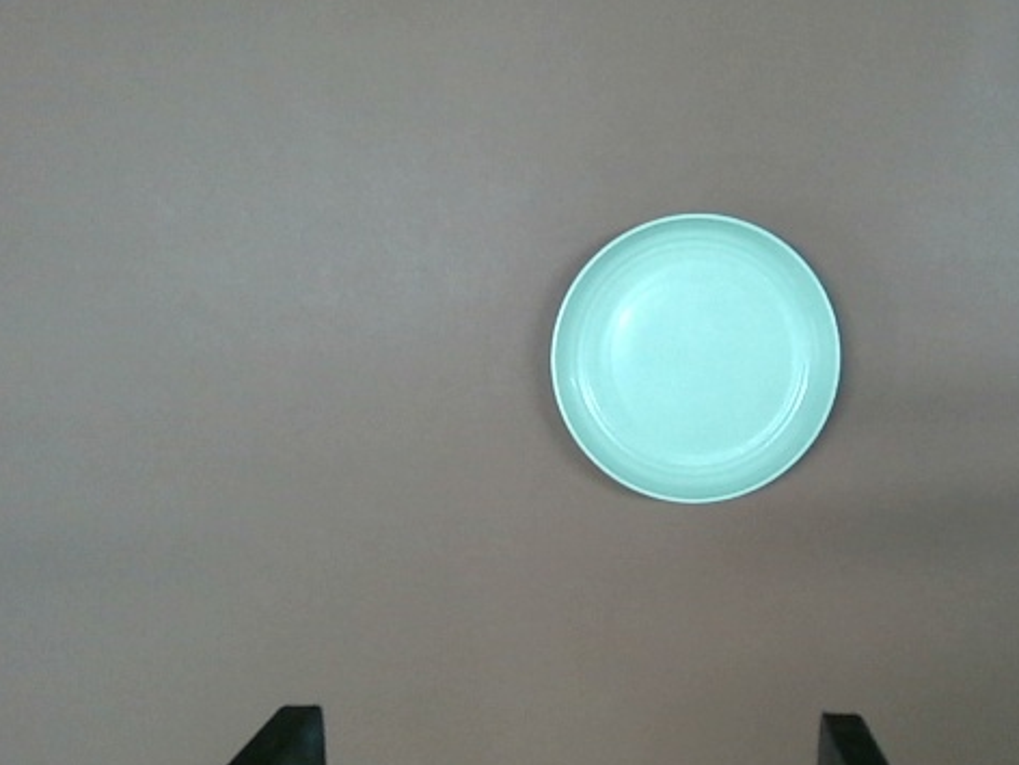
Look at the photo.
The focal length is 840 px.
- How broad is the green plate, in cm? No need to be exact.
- To fit around the green plate, the fingers should spread 20 centimeters.
